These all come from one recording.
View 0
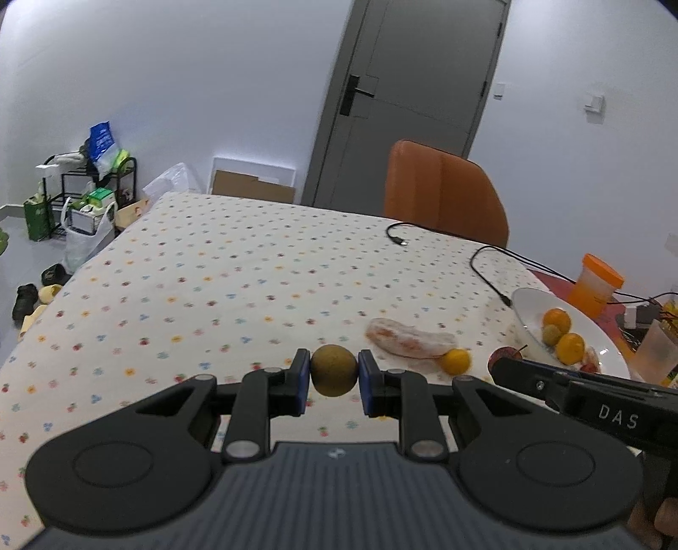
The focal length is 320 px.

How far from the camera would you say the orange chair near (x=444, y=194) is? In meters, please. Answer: Approx. 0.769 m
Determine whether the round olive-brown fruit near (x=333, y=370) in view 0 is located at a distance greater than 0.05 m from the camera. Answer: Yes
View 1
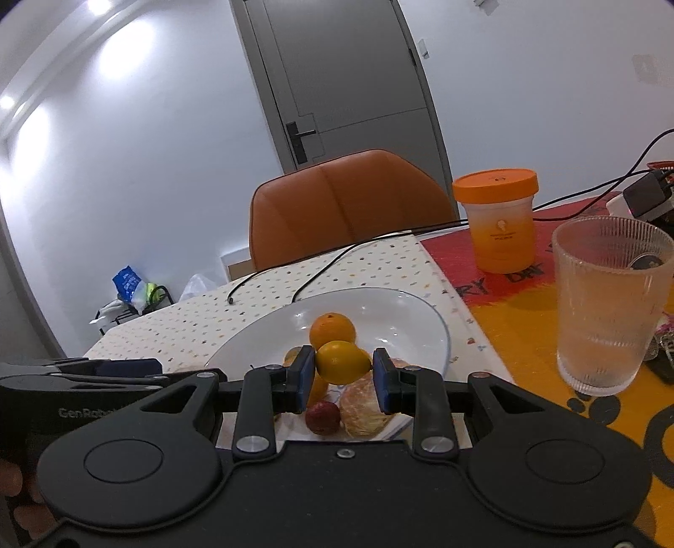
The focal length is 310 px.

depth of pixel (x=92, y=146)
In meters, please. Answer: Approx. 1.447 m
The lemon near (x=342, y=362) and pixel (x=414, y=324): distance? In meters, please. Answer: Approx. 0.127 m
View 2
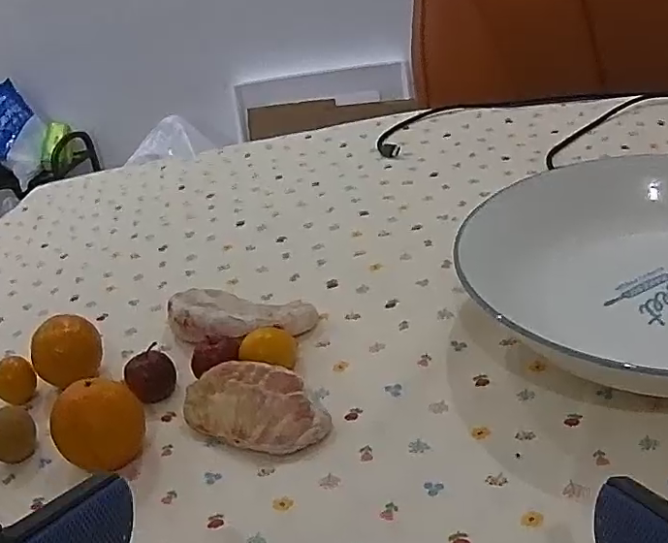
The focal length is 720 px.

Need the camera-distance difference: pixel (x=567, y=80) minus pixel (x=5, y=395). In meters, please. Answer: Approx. 0.402 m
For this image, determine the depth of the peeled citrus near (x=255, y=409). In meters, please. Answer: Approx. 0.295 m
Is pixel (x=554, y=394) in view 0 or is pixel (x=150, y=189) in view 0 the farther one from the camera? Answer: Pixel (x=150, y=189) in view 0
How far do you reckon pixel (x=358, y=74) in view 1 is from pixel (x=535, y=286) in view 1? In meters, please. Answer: Approx. 1.590 m
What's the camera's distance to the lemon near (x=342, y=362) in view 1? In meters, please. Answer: Approx. 0.135 m
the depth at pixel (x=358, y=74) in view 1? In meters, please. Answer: Approx. 1.428 m
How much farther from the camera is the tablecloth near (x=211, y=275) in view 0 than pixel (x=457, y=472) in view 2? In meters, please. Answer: 0.042 m
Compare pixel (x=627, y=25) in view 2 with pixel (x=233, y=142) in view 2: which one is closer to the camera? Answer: Pixel (x=627, y=25) in view 2
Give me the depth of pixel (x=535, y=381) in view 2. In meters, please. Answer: Approx. 0.297 m
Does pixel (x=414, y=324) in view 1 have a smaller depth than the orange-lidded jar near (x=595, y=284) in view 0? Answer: Yes
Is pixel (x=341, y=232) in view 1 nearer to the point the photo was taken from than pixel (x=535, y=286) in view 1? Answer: No
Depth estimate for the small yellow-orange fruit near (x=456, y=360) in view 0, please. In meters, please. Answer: Approx. 0.257 m
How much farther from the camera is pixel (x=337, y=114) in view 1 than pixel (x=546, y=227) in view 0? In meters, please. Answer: 0.429 m
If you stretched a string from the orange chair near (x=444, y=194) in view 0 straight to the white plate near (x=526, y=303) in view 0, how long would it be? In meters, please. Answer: Approx. 0.475 m
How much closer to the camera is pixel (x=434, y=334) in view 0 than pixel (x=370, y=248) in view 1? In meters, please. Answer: 0.229 m
